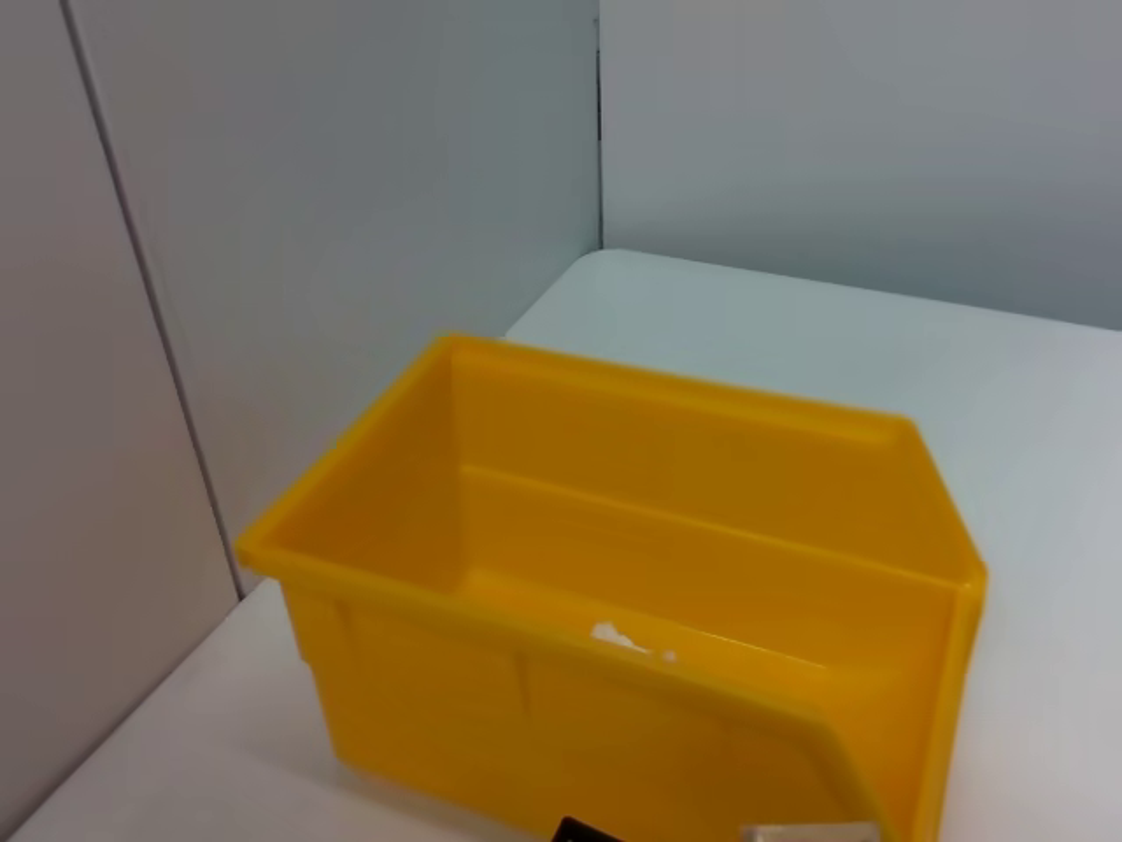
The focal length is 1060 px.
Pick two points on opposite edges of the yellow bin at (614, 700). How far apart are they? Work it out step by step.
Real size ≈ 24.1 cm
Edges: (242, 535), (967, 673)
Size in the image = √((967 − 242)² + (673 − 535)²) = 738 px
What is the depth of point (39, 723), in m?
0.393
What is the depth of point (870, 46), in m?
0.681
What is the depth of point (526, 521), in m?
0.452
